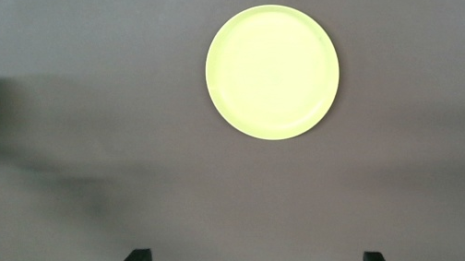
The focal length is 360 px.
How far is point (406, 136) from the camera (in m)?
0.513
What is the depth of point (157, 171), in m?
0.567
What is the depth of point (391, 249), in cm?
55.9
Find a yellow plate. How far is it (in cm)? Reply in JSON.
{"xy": [271, 65], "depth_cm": 50.2}
